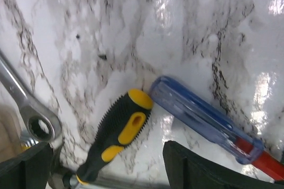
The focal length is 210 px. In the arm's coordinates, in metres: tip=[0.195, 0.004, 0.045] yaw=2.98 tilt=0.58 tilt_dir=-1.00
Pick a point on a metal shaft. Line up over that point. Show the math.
Metal shaft: at (120, 188)
Going straight down, the gripper lands at: (111, 142)
Gap right in the image ≈ -0.001 m
Gap up in the image ≈ -0.063 m
Image right, in the arm's axes = (cos(yaw), sin(yaw)) = (cos(2.98), sin(2.98)) = (-0.987, 0.161)
Image up, in the arm's axes = (-sin(yaw), cos(yaw)) = (-0.161, -0.987)
Move = gap right × image right + gap up × image up = -0.001 × (-0.987, 0.161) + (-0.063) × (-0.161, -0.987) = (0.011, 0.062) m
Goal = tip + move = (0.195, 0.004) + (0.011, 0.062) = (0.206, 0.066) m
Distance to move = √(0.011² + 0.062²) = 0.063 m
Lined up before the move (within 0.02 m)? 0.063 ≥ 0.02, so no
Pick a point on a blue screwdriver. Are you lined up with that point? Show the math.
Blue screwdriver: at (204, 119)
Going straight down, the gripper lands at: (111, 142)
Gap right in the image ≈ 0.060 m
Gap up in the image ≈ 0.024 m
Image right, in the arm's axes = (cos(yaw), sin(yaw)) = (cos(2.98), sin(2.98)) = (-0.987, 0.161)
Image up, in the arm's axes = (-sin(yaw), cos(yaw)) = (-0.161, -0.987)
Move = gap right × image right + gap up × image up = 0.060 × (-0.987, 0.161) + 0.024 × (-0.161, -0.987) = (-0.063, -0.014) m
Goal = tip + move = (0.195, 0.004) + (-0.063, -0.014) = (0.132, -0.010) m
Distance to move = √((-0.063)² + (-0.014)²) = 0.065 m
Lined up (within 0.02 m)? 0.065 ≥ 0.02, so no
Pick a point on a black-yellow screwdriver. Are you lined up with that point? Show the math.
Black-yellow screwdriver: at (117, 132)
Going straight down, the gripper lands at: (111, 142)
Gap right in the image ≈ 0.004 m
Gap up in the image ≈ 0.010 m
Image right, in the arm's axes = (cos(yaw), sin(yaw)) = (cos(2.98), sin(2.98)) = (-0.987, 0.161)
Image up, in the arm's axes = (-sin(yaw), cos(yaw)) = (-0.161, -0.987)
Move = gap right × image right + gap up × image up = 0.004 × (-0.987, 0.161) + 0.010 × (-0.161, -0.987) = (-0.006, -0.009) m
Goal = tip + move = (0.195, 0.004) + (-0.006, -0.009) = (0.189, -0.005) m
Distance to move = √((-0.006)² + (-0.009)²) = 0.011 m
Lined up (within 0.02 m)? 0.011 < 0.02, so yes
